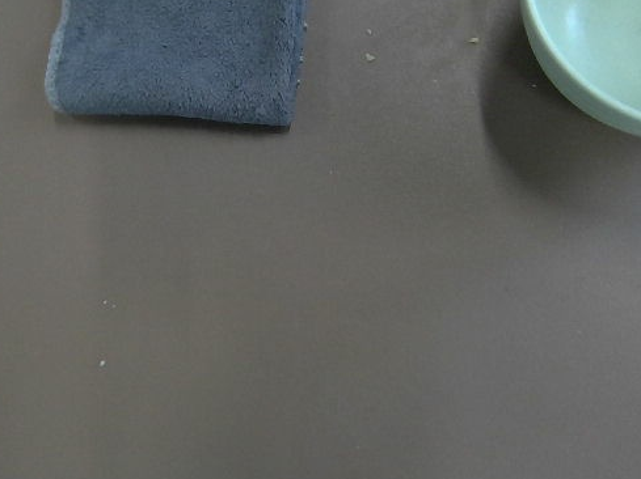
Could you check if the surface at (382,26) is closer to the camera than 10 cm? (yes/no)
No
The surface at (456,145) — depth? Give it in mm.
Somewhere near 287 mm.
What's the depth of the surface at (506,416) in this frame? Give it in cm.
The depth is 26.9 cm.
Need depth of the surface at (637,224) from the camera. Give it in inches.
About 10.8 in.
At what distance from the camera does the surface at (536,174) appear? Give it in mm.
About 282 mm.
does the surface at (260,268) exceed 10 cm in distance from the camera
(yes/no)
Yes
